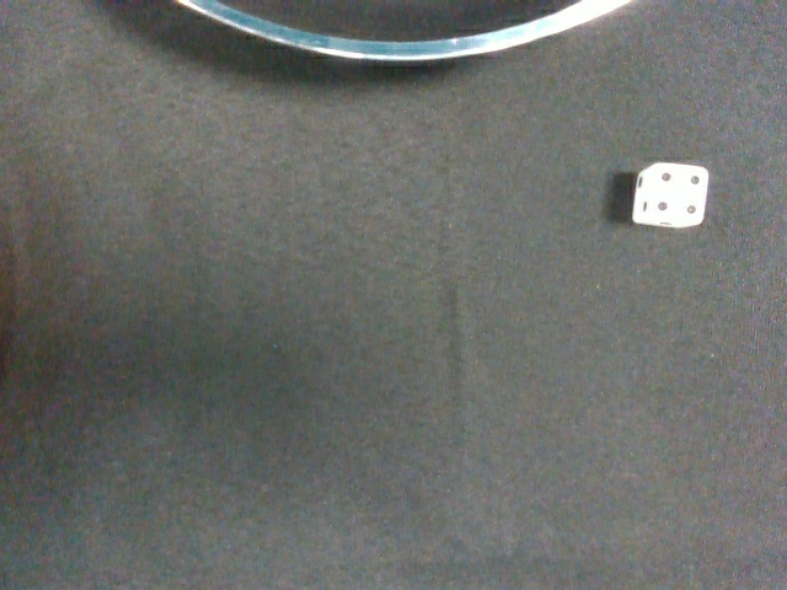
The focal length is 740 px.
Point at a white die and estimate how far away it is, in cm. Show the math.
Pixel: (670, 196)
Edges: (667, 227), (674, 163)
Size in the image = sqrt((674 - 667)^2 + (227 - 163)^2) = 64 px
Physical size: about 1.9 cm
Depth = focal length * physical size / size in the image = 740 * 1.9 / 64 = 22.0 cm
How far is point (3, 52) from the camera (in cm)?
23.5
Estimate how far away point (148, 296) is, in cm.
23.4
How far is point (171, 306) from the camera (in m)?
0.234
